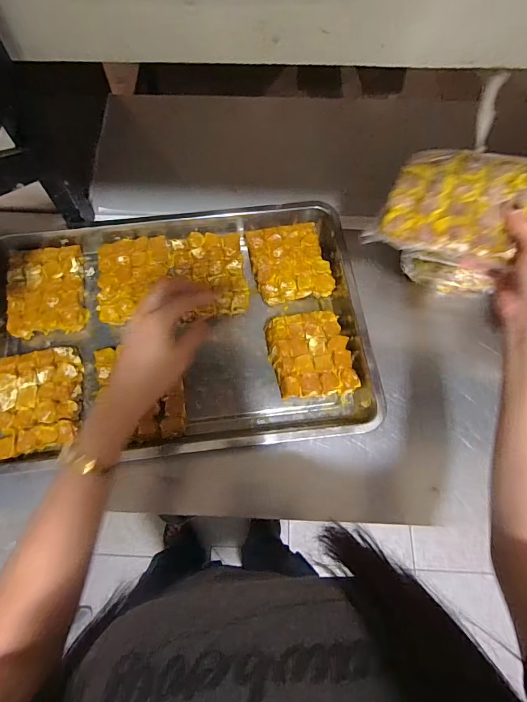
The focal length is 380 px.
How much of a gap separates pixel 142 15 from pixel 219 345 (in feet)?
1.363

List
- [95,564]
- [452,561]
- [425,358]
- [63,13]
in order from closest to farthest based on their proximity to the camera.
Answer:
[63,13], [452,561], [425,358], [95,564]

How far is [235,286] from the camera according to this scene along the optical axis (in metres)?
0.601

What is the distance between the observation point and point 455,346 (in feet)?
2.110

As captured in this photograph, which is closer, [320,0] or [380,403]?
[320,0]

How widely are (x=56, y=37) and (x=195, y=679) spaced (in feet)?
1.975

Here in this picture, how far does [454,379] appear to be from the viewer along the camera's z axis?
60.5 centimetres

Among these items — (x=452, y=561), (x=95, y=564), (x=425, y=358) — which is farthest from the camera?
(x=95, y=564)

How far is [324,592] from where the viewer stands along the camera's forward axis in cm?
25.9

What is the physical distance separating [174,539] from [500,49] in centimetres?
134.4

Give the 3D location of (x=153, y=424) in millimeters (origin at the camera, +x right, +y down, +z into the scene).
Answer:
(-156, 102, 527)

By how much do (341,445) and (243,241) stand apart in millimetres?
370

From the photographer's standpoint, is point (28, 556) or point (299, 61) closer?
point (28, 556)

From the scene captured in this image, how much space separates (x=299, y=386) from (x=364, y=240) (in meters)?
0.218

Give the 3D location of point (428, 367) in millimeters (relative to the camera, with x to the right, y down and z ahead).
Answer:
(249, 24, 608)

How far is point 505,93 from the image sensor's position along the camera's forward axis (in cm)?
61.5

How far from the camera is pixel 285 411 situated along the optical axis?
589 millimetres

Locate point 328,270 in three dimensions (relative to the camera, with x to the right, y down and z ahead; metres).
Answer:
(0.102, -0.131, 0.623)

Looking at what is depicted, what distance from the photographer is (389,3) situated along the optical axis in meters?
0.402

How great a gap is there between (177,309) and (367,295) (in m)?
0.398

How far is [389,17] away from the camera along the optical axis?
415 millimetres

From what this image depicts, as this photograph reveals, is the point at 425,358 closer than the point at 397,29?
No

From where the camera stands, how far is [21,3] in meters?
0.381
